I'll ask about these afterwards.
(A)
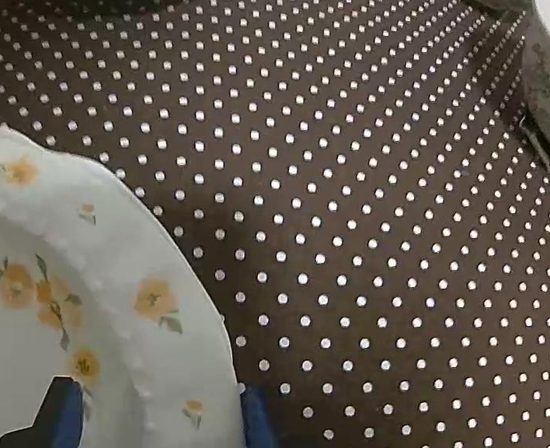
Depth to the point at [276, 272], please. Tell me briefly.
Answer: 182 mm from the camera.
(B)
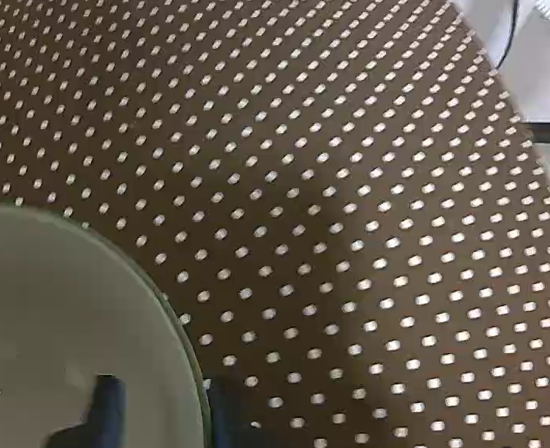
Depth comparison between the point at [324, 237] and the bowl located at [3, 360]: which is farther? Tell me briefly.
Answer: The point at [324, 237] is more distant.
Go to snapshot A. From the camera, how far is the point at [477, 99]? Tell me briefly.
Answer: It's roughly 267 mm from the lens.
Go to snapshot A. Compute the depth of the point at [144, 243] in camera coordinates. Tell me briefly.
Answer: Approximately 131 mm.
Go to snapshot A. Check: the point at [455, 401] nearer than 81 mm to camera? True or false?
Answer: False.
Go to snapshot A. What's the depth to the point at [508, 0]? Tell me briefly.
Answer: The camera is 300 mm from the point at [508, 0].
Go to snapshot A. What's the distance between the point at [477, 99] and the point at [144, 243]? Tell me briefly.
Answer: Looks like 226 mm.
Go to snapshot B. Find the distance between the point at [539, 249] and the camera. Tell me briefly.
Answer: 207 mm or so.
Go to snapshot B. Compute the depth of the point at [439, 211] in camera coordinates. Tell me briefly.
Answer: Looks like 209 mm.
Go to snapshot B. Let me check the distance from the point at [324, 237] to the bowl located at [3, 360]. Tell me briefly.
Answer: Best guess: 131 mm.
